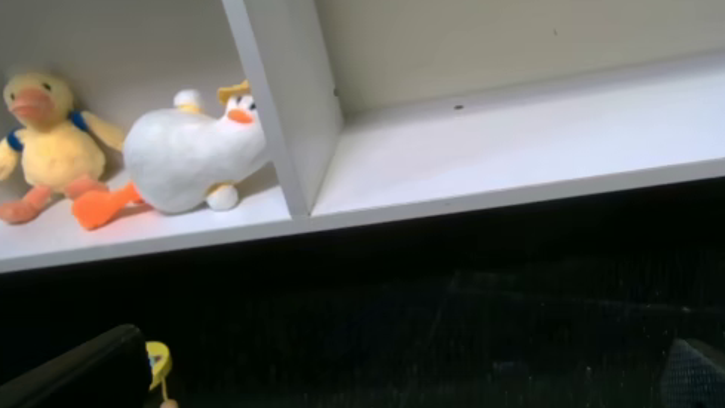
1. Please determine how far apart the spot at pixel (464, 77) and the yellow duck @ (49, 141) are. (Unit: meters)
Around 0.386 m
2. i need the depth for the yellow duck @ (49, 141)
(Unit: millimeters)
Around 436 mm
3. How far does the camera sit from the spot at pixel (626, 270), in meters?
Around 0.342 m
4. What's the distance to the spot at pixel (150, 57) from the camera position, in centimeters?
Around 45.6 cm
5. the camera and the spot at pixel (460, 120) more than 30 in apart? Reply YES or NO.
NO
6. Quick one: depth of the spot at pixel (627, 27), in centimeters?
Around 43.9 cm
